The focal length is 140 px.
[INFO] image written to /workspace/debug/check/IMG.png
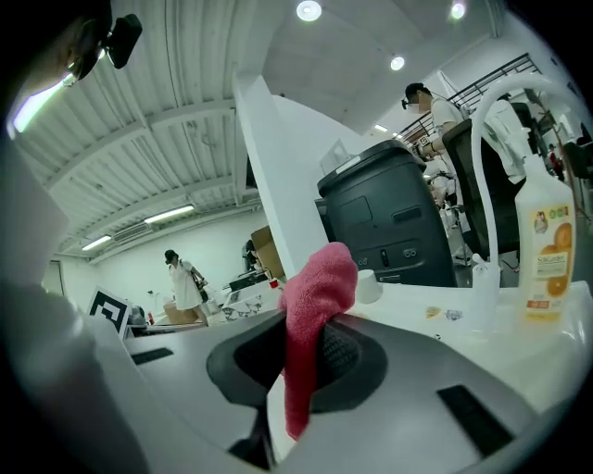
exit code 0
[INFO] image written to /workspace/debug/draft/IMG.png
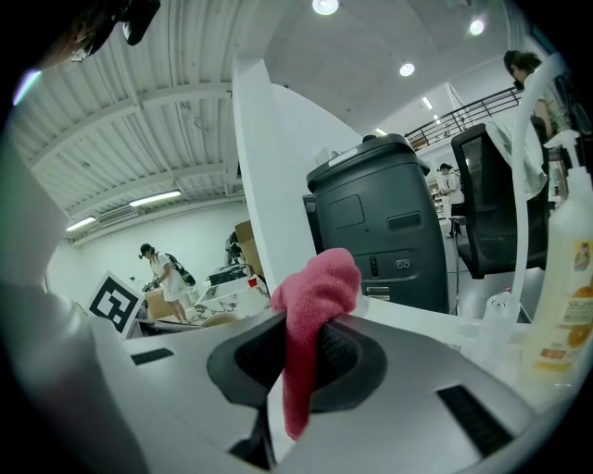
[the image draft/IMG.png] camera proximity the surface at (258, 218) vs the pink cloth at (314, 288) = pink cloth at (314, 288)
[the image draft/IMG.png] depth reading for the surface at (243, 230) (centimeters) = 167.1
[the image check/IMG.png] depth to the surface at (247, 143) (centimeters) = 86.4
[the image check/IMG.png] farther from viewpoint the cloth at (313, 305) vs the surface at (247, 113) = surface at (247, 113)
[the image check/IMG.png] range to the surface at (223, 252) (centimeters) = 373.7
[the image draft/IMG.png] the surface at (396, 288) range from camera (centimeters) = 49.2
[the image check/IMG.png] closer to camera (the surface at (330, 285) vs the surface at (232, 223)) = surface at (330, 285)
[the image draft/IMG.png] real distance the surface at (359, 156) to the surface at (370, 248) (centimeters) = 37.7
